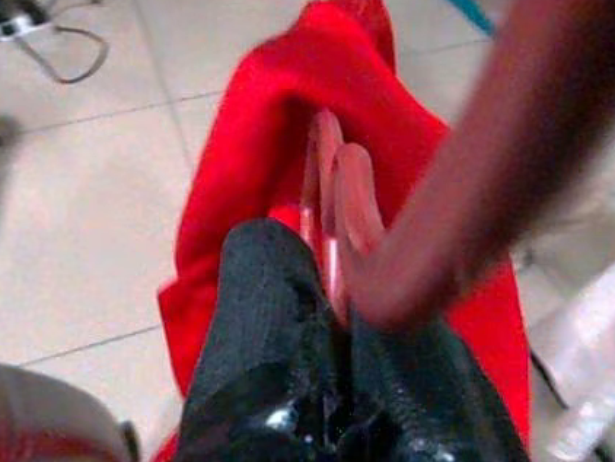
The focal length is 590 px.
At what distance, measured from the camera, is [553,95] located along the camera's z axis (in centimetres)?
6.2

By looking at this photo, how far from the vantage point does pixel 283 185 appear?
0.398ft

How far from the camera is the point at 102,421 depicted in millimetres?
514

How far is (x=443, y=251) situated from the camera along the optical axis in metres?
0.073

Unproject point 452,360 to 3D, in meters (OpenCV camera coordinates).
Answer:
(0.017, 0.015, 0.071)

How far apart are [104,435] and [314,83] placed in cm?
47.6

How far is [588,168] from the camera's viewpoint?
0.067 m

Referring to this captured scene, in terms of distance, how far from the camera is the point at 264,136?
11.6 cm

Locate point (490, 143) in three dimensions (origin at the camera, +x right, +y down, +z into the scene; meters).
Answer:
(0.020, -0.010, 0.067)

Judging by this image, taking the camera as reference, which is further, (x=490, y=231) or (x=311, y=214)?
(x=311, y=214)

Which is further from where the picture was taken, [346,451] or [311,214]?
[311,214]

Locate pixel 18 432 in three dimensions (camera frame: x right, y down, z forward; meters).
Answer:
(-0.191, 0.132, 0.382)

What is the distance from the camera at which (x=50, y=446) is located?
1.365 feet

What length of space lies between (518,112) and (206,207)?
7.9 cm

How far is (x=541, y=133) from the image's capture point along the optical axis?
63mm

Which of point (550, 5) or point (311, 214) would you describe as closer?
point (550, 5)

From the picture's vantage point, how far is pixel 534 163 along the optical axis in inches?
2.57

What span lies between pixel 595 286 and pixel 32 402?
56.6 cm

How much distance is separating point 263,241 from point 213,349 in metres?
0.018
